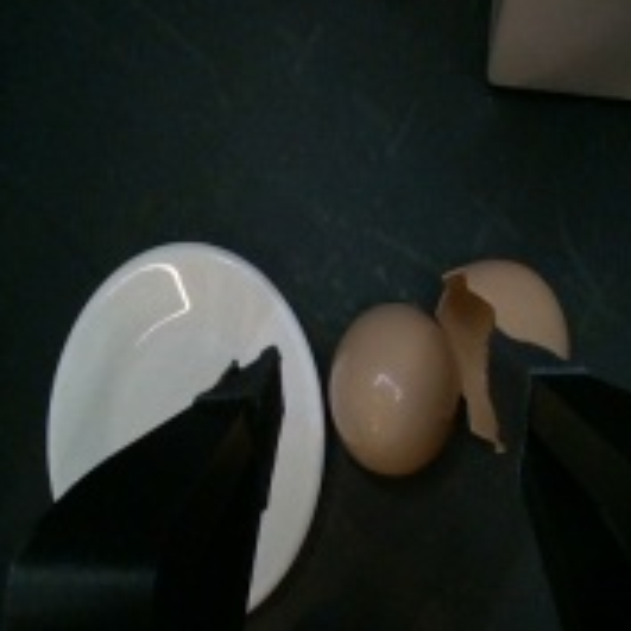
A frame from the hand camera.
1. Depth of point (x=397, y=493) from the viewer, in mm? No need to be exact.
~187 mm
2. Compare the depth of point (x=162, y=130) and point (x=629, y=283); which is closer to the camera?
point (x=629, y=283)
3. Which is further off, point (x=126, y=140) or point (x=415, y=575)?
point (x=126, y=140)
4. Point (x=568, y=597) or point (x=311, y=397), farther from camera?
point (x=311, y=397)
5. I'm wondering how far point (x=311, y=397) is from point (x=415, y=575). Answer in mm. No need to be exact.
~56 mm
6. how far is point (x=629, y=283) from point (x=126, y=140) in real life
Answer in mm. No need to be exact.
~188 mm
